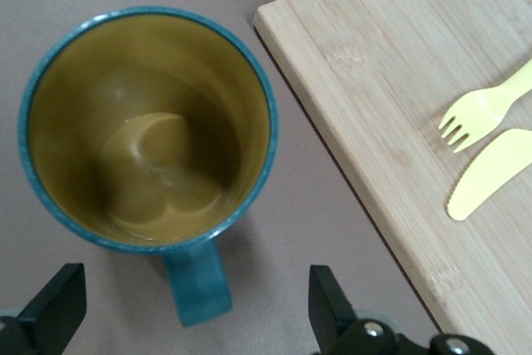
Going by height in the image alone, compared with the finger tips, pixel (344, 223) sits higher.
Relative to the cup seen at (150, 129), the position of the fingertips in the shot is lower.
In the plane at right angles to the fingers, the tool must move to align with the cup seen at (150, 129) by 2.9 cm to the left and 6.5 cm up.
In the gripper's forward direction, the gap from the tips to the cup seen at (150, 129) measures 5.4 cm.
